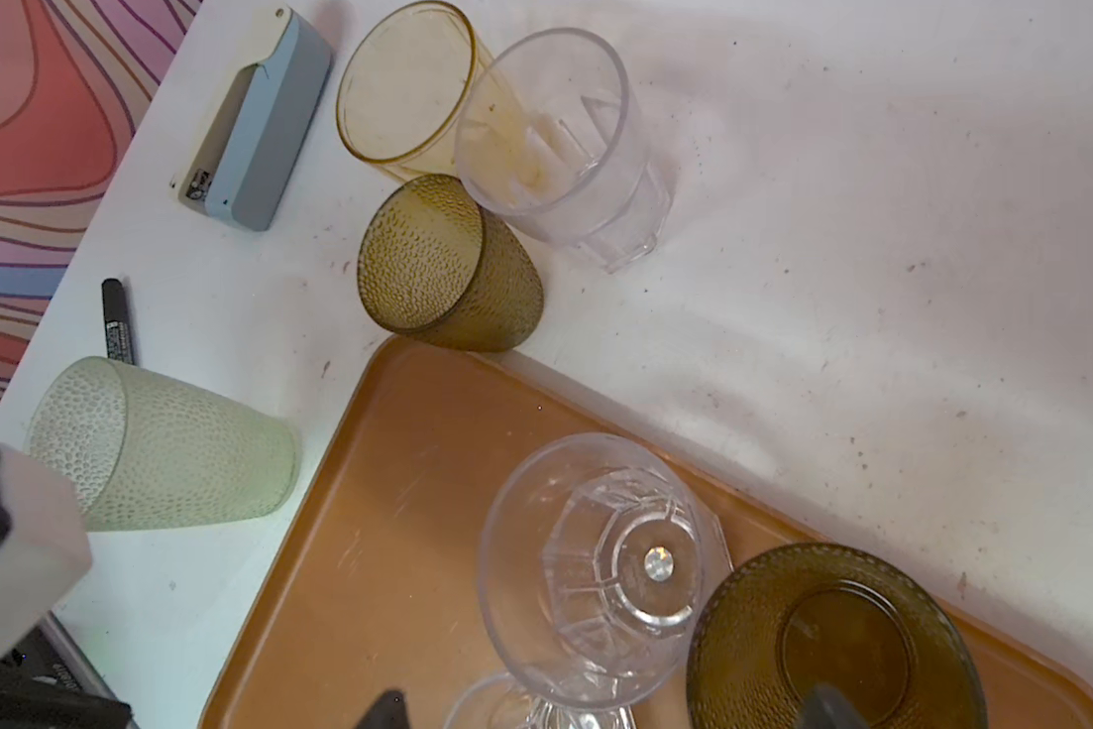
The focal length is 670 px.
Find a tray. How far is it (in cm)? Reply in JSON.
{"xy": [365, 618], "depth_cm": 35.8}
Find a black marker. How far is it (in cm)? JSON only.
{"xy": [120, 325], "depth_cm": 50.0}
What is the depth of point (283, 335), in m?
0.442
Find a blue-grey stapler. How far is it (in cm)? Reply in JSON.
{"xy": [252, 131], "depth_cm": 45.5}
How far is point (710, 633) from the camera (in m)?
0.195
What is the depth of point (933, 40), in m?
0.314
